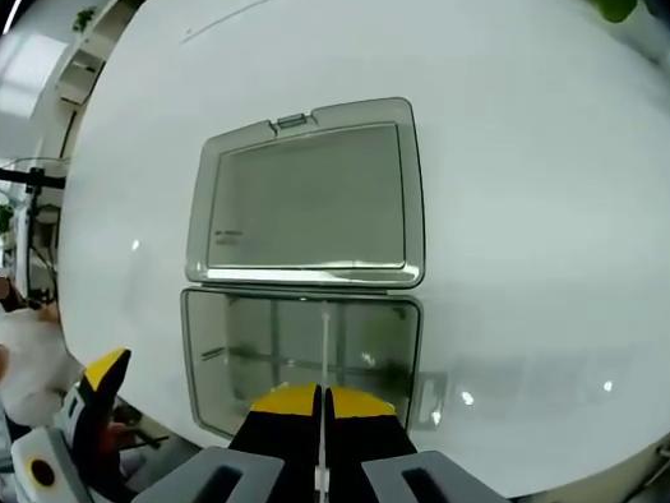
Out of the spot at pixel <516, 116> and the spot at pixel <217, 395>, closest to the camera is the spot at pixel <516, 116>.
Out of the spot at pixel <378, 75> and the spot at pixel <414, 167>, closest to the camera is the spot at pixel <414, 167>.
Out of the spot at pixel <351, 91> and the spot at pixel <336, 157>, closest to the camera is the spot at pixel <336, 157>.
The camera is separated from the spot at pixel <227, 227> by 18.3 centimeters.
